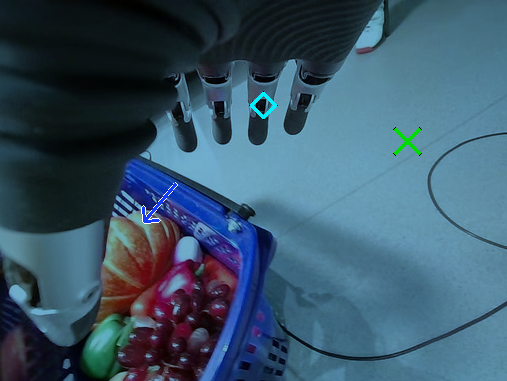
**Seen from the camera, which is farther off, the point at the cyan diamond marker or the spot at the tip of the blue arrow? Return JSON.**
{"estimate": "spot at the tip of the blue arrow"}

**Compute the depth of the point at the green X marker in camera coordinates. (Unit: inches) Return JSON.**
{"estimate_in": 31.6}

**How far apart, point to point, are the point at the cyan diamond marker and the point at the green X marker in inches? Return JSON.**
{"estimate_in": 32.7}

